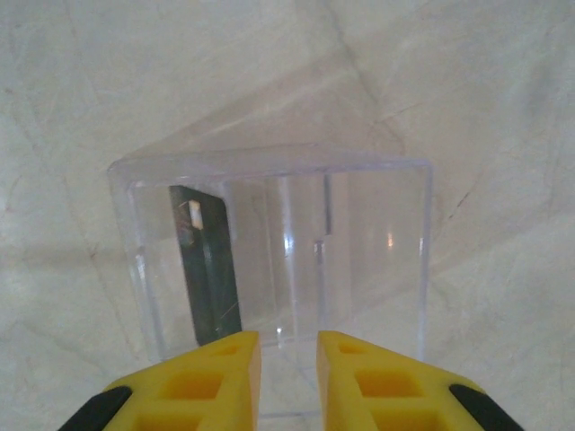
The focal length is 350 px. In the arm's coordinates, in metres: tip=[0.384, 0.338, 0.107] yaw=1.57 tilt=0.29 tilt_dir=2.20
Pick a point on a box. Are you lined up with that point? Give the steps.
Box: pixel (286, 241)
Where the gripper would land: (245, 239)
Error right in the picture ≈ 0.020 m
Error up in the picture ≈ -0.003 m
Picture right, in the arm's axes = (cos(yaw), sin(yaw)) = (cos(1.57), sin(1.57)) = (0.001, 1.000)
Picture up, in the arm's axes = (-sin(yaw), cos(yaw)) = (-1.000, 0.001)
Move = error right × picture right + error up × picture up = 0.020 × (0.001, 1.000) + (-0.003) × (-1.000, 0.001) = (0.003, 0.020) m
Target = tip + move = (0.384, 0.338) + (0.003, 0.020) = (0.387, 0.358) m
Distance to move = √(0.003² + 0.020²) = 0.02022 m
Lined up (within 0.02 m)? 0.02022 ≥ 0.02, so no
